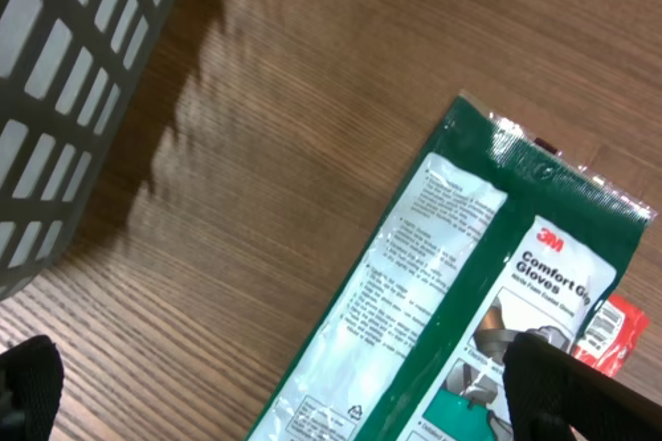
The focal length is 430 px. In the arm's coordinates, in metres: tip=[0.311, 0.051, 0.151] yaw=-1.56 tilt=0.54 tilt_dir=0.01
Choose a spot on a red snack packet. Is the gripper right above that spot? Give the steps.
Red snack packet: at (607, 344)
Where the gripper would land: (283, 287)
Error right in the image ≈ 0.190 m
Error up in the image ≈ -0.030 m
Image right, in the arm's axes = (cos(yaw), sin(yaw)) = (cos(-1.56), sin(-1.56)) = (0.011, -1.000)
Image up, in the arm's axes = (-sin(yaw), cos(yaw)) = (1.000, 0.011)
Move = error right · image right + error up · image up = 0.190 · (0.011, -1.000) + (-0.030) · (1.000, 0.011) = (-0.028, -0.190) m
Target = tip + move = (0.311, 0.051) + (-0.028, -0.190) = (0.283, -0.139) m
Length of the move = √((-0.028)² + (-0.190)²) = 0.192 m
Lined up (within 0.02 m)? 0.192 ≥ 0.02, so no
